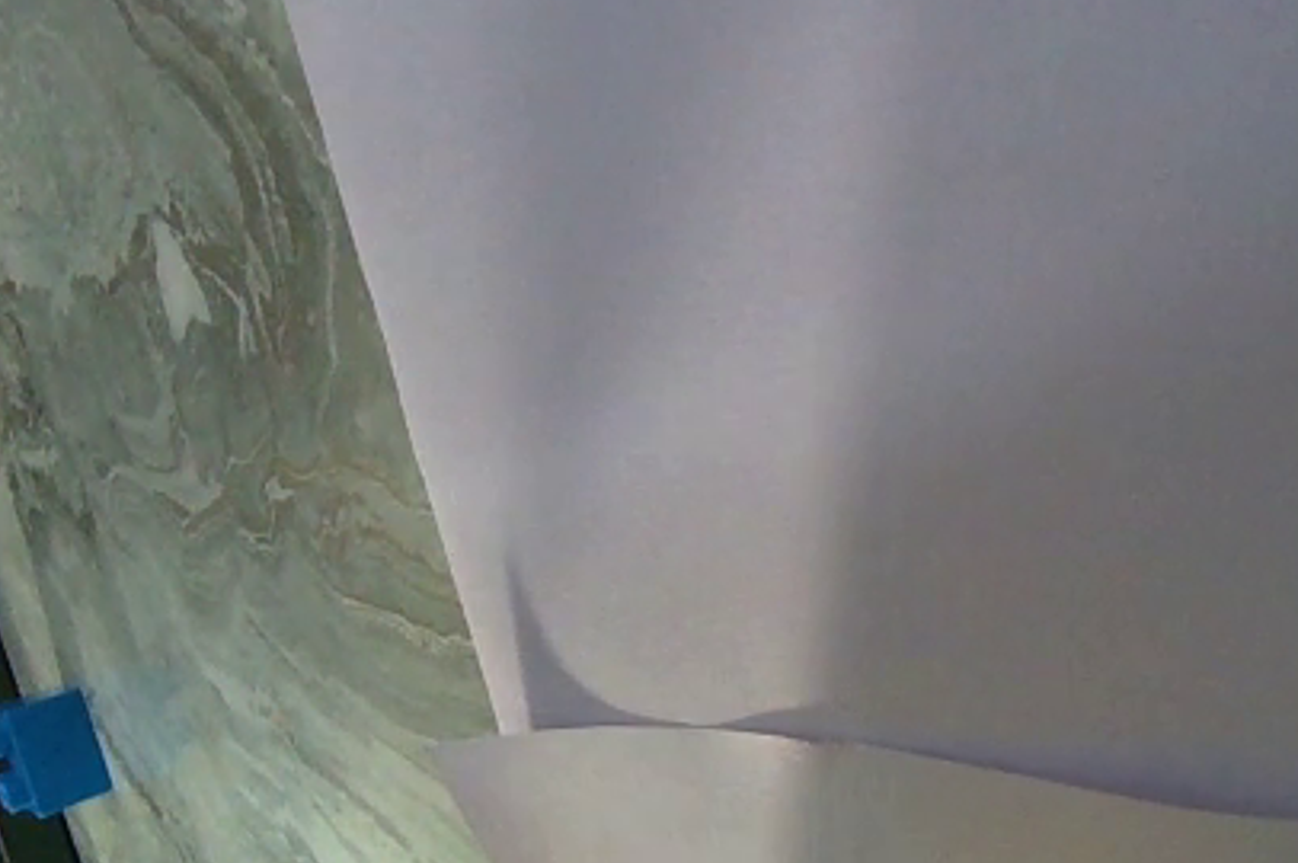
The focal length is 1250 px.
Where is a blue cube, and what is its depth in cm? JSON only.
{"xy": [43, 755], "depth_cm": 35.1}
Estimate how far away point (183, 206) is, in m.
0.171
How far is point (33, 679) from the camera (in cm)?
43.1
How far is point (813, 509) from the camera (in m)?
0.086
